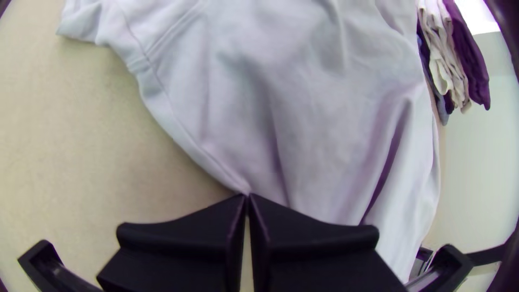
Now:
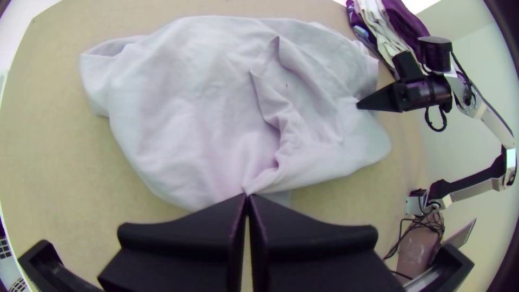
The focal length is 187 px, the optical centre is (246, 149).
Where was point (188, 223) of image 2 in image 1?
on the gripper
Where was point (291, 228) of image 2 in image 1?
on the gripper
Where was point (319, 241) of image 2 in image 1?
on the gripper
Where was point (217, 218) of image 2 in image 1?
on the gripper
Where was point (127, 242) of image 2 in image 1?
on the gripper
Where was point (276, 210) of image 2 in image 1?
on the gripper
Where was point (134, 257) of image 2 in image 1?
on the gripper
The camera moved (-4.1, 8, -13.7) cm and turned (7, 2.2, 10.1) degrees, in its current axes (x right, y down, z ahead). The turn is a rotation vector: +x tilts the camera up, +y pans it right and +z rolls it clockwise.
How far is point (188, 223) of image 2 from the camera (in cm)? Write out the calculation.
In image 1: it moves with the camera, so can't triangulate
Depth by eye ≈ 5.4 cm
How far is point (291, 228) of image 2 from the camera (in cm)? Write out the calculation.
In image 1: it moves with the camera, so can't triangulate
Depth by eye ≈ 5.1 cm
